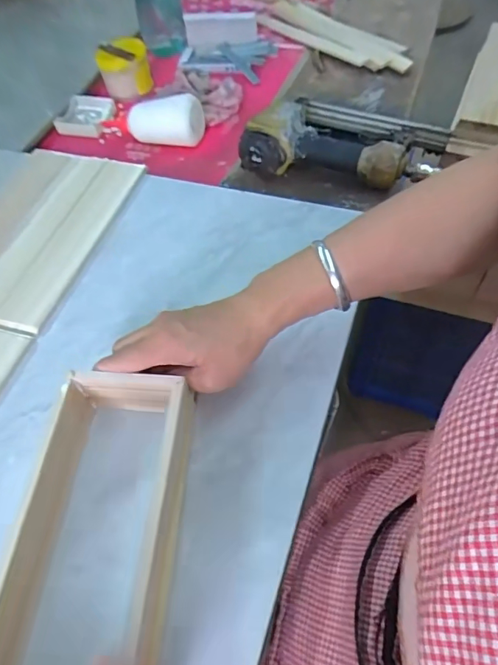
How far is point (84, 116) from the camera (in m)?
0.703
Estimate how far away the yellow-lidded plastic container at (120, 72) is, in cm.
73.1
